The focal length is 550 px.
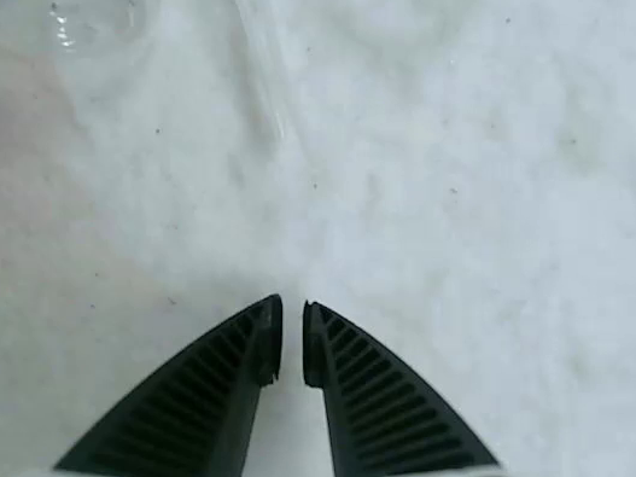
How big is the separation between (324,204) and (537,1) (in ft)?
0.405

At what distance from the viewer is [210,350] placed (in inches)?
4.46

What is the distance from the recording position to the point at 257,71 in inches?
7.72

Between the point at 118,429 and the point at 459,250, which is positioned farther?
the point at 459,250

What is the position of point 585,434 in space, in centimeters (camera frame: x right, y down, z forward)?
(9.8, 7.2, 20.3)

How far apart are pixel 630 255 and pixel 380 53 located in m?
0.124

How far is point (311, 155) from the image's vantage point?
0.198 metres

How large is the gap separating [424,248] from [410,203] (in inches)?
0.68

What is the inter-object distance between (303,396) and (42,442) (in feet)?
0.267

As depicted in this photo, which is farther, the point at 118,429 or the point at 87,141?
the point at 87,141

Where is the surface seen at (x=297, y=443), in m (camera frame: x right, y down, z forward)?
(-0.007, 0.069, 0.182)

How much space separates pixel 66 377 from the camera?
0.545 feet

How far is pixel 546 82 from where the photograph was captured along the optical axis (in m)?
0.223

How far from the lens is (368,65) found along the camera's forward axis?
209 millimetres

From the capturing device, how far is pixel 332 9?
8.19 inches

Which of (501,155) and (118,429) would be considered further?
(501,155)

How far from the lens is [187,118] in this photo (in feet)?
0.628

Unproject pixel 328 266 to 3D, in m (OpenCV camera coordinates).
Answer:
(0.004, 0.010, 0.193)

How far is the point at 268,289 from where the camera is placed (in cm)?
18.6

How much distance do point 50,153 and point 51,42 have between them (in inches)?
1.43

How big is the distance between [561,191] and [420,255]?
63mm
